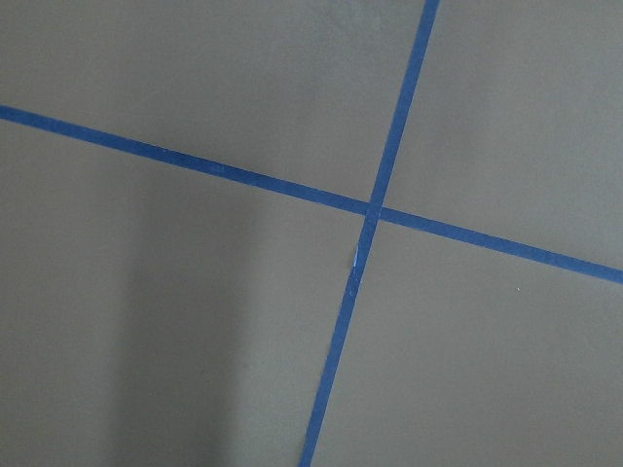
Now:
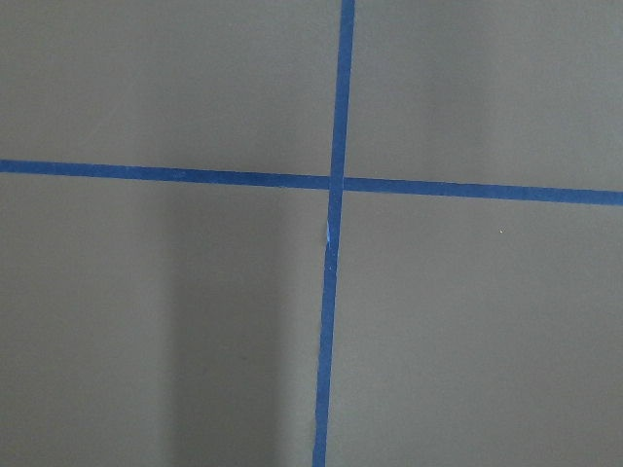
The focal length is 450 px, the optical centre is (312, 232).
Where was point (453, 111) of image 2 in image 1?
[498, 165]
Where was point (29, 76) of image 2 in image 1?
[75, 29]
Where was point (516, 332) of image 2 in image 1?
[512, 386]
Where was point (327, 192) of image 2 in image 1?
[363, 217]
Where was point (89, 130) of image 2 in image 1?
[129, 102]
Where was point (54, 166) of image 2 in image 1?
[83, 131]
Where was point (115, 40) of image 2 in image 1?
[177, 15]
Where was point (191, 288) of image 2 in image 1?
[205, 286]
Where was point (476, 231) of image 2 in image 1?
[496, 284]
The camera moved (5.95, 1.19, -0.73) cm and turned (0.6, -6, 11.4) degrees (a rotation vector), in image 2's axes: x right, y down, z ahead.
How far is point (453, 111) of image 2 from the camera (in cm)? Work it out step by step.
In image 1: (498, 165)
Lens distortion: small
Without the rotation = (498, 165) rotated by (-0.6, 6, -11.4) degrees = (537, 125)
Parallax in x = 537 - 453 = 84 px
Pixels from centre = 537 - 312 = 225 px
Depth = (focal length * move right - pixels from centre * move ahead) / parallax = (450 * 5.95 - 225 * (-0.73)) / 84 = (2677.5 - (-164.25)) / 84 = 2841.75 / 84 = 33.8 cm
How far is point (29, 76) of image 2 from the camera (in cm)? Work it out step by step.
In image 1: (75, 29)
Lens distortion: small
Without the rotation = (75, 29) rotated by (-0.6, 6, -11.4) degrees = (100, 88)
Parallax in x = 100 - 29 = 71 px
Pixels from centre = 100 - 312 = -212 px
Depth = (focal length * move right - pixels from centre * move ahead) / parallax = (450 * 5.95 - (-212) * (-0.73)) / 71 = (2677.5 - 154.76) / 71 = 2522.74 / 71 = 35.5 cm
